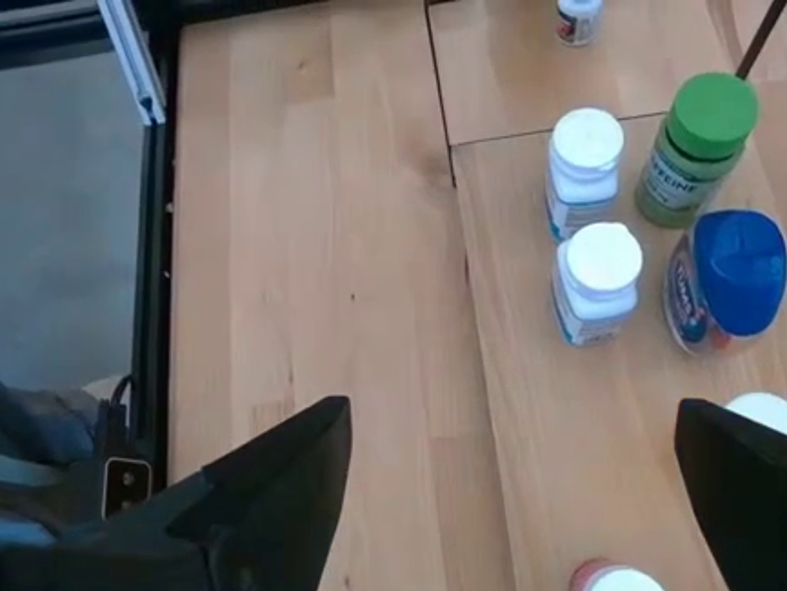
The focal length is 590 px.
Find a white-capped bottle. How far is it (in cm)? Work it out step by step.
Location: (597, 255)
Endpoints: (553, 283), (637, 283)
Apparent span = 637 - 553 = 84 px
Physical span: about 4.8 cm
Distance = focal length * physical span / apparent span = 590 * 4.8 / 84 = 33.7 cm
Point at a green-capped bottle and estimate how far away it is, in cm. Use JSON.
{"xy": [706, 128], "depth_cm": 31.2}
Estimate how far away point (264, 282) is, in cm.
46.3
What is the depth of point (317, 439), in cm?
8.6
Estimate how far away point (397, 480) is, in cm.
40.7
